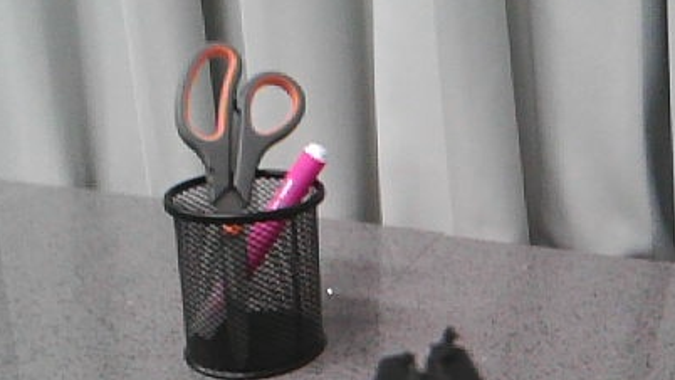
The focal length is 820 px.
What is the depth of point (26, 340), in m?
0.502
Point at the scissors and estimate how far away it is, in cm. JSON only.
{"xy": [230, 148], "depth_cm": 49.9}
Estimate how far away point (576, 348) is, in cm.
49.4
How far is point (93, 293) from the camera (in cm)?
56.8
